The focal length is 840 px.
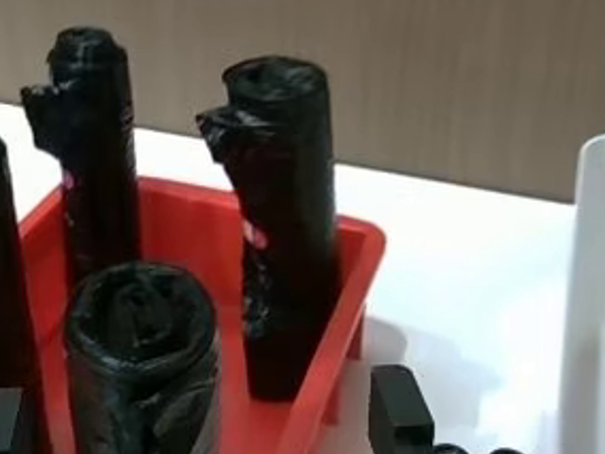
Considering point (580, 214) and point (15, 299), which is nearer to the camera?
point (15, 299)

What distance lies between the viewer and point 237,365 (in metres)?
0.436

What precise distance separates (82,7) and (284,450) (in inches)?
16.95

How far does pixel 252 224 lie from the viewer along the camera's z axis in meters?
0.378

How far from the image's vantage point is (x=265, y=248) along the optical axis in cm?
38.0

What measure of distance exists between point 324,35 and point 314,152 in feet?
0.810

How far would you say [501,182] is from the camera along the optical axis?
1.963ft

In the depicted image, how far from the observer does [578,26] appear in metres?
0.526

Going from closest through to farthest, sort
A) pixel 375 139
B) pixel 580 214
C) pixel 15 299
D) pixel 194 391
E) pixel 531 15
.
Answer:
1. pixel 194 391
2. pixel 15 299
3. pixel 580 214
4. pixel 531 15
5. pixel 375 139

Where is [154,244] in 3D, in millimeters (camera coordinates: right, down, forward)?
(-83, 9, 466)

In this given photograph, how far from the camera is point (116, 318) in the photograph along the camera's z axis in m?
0.220

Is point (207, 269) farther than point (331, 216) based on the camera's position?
Yes

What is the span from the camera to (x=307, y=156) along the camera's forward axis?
349 mm

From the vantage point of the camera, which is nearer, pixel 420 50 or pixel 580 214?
pixel 580 214

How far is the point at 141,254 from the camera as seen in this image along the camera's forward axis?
0.448m

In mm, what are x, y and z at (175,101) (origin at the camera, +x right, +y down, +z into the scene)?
(-98, -98, 641)

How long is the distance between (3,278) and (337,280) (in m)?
0.160

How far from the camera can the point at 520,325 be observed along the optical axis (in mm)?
483

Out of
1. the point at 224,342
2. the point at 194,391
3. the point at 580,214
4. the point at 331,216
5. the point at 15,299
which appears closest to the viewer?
the point at 194,391

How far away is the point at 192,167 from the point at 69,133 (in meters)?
0.228

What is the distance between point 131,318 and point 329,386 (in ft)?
0.437

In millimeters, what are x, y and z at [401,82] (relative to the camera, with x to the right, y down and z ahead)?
(66, -99, 579)

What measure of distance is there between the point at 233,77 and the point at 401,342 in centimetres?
18.7
